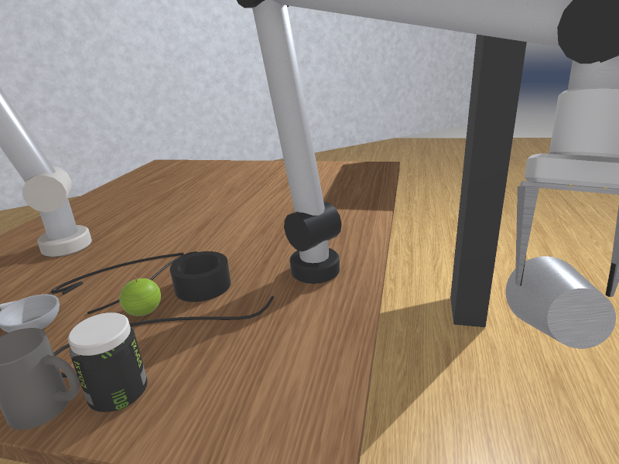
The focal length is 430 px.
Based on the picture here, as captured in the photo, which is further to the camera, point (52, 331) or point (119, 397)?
point (52, 331)

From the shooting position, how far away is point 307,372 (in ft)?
1.929

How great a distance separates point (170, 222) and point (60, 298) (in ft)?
1.189

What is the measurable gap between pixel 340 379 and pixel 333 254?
295 millimetres

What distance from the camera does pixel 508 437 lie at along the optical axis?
1251 mm

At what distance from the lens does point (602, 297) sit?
0.433 m

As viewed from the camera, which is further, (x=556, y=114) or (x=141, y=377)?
(x=141, y=377)

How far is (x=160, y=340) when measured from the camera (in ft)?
2.193

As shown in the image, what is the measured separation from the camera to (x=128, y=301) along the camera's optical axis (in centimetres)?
69.9

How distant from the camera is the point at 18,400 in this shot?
50.5 centimetres

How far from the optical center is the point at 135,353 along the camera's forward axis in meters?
0.543

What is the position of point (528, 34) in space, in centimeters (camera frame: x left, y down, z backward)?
(-24.6, -22.2, -47.9)

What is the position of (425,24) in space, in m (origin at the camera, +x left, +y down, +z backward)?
(-0.149, -0.267, -0.550)

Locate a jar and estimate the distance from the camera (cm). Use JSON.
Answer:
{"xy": [107, 361], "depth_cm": 50.8}

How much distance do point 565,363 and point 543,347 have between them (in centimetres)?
9.2

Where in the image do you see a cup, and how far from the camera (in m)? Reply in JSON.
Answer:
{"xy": [561, 303], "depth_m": 0.441}

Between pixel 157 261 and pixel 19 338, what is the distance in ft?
1.237

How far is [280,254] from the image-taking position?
0.913 m

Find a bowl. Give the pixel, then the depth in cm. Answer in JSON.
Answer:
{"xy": [29, 312], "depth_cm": 74.1}

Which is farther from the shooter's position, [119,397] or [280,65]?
[280,65]
